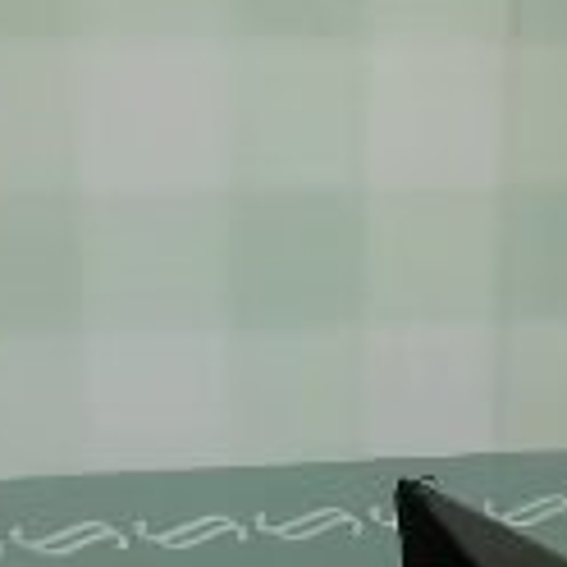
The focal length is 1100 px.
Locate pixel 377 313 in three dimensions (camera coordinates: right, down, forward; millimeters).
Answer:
(26, 8, 314)

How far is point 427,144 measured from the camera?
1.019 ft

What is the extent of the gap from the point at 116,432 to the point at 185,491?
0.026m

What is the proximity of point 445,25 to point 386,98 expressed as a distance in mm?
25

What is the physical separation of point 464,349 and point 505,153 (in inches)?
2.23

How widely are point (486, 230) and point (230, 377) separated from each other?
0.275ft

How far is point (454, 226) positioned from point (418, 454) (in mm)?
67

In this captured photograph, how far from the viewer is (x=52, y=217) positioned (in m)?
0.287

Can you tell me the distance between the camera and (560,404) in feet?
1.090

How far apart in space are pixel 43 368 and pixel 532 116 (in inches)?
6.02

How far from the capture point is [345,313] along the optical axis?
1.021ft

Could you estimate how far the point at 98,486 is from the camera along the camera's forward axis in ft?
0.984

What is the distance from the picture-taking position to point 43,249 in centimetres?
28.7

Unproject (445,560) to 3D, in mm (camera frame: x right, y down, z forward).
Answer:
(15, 26, 104)

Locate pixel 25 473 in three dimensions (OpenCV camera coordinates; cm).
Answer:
(-7.1, 5.2, 29.4)

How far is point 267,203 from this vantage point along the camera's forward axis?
0.301 metres

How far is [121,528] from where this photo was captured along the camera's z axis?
303 millimetres

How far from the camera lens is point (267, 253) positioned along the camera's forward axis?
30.3 centimetres
